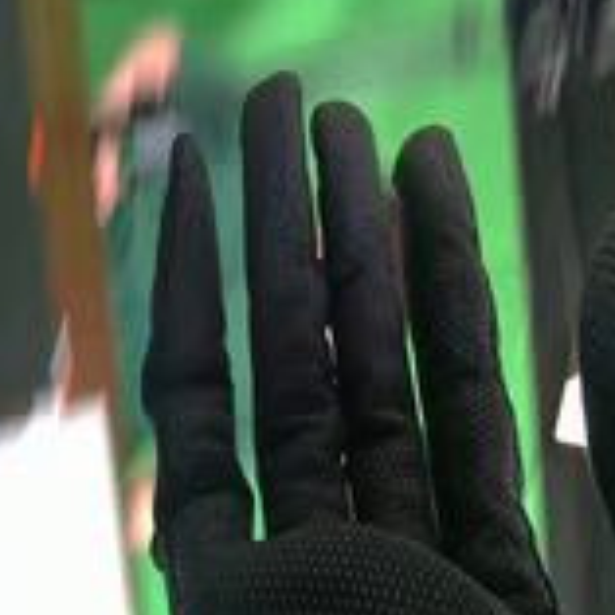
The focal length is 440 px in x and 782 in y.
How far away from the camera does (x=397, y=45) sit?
1.453m

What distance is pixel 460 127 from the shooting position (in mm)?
1496

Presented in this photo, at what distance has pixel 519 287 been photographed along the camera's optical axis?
145.0 centimetres

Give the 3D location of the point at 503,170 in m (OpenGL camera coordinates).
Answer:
(0.676, 0.266, -1.488)

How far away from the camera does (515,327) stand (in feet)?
4.692

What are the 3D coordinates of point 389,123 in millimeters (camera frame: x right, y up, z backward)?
(279, 348, -1492)

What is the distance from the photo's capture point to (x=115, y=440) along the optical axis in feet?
1.500

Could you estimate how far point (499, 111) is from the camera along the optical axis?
1.508m

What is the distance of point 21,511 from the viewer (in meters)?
0.292

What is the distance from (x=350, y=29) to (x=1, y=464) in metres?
1.328

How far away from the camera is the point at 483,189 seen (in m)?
1.477

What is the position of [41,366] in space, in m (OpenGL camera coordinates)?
(-0.197, -0.025, -0.343)

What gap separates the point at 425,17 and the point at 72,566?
1.408 metres

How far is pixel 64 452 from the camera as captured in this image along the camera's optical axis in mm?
353
